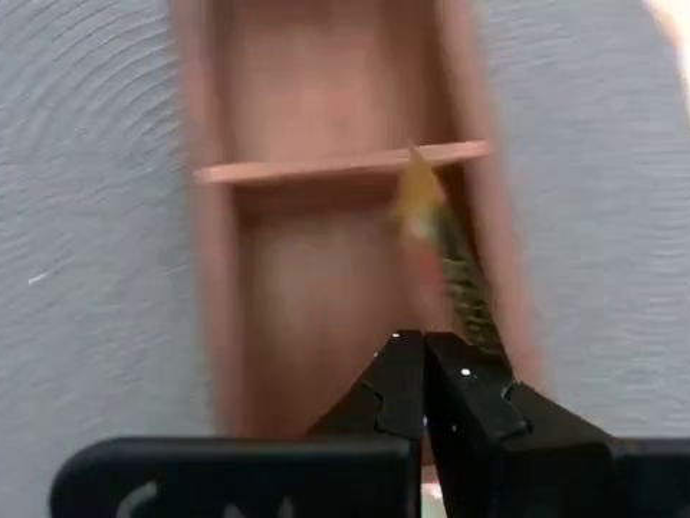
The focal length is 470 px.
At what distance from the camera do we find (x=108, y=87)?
0.17 metres

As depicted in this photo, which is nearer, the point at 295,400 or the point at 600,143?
the point at 295,400

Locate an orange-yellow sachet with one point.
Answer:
(479, 338)

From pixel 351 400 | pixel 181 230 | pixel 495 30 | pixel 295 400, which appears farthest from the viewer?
pixel 495 30

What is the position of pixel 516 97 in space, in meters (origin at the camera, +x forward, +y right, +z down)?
(0.178, 0.067, -0.063)

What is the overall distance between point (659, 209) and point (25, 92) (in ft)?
0.77

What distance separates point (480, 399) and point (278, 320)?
0.267ft

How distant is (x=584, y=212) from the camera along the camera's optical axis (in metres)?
0.17

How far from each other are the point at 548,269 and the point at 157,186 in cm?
14.1

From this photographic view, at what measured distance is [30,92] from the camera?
164 millimetres

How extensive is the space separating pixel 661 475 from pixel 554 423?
0.03 meters

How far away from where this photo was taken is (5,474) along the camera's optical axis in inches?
5.57

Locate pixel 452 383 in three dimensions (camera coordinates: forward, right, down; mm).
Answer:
(77, 18, 21)

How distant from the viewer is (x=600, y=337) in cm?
16.6

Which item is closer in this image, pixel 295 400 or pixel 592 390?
pixel 295 400

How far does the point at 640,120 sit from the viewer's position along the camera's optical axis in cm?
18.2

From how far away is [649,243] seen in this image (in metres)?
0.17

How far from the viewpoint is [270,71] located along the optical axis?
6.03 inches
